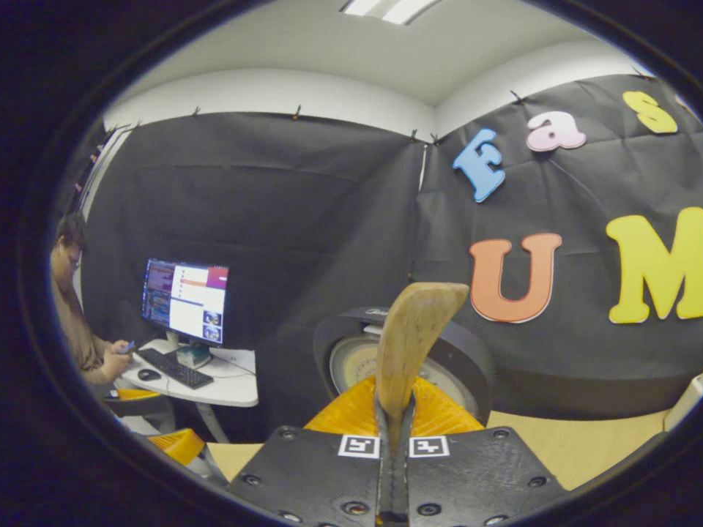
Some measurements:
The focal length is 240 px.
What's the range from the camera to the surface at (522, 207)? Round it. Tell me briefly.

Along the camera's viewing axis, the surface at (522, 207) is 26 inches out.

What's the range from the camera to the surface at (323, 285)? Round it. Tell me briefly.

Along the camera's viewing axis, the surface at (323, 285) is 41 inches out.

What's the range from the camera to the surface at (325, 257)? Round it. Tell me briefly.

Along the camera's viewing axis, the surface at (325, 257) is 42 inches out.

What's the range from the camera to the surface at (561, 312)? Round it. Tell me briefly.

Along the camera's viewing axis, the surface at (561, 312) is 18 inches out.

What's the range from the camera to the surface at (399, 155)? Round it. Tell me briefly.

Along the camera's viewing axis, the surface at (399, 155) is 49 inches out.

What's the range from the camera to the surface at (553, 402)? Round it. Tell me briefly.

Along the camera's viewing axis, the surface at (553, 402) is 15 inches out.

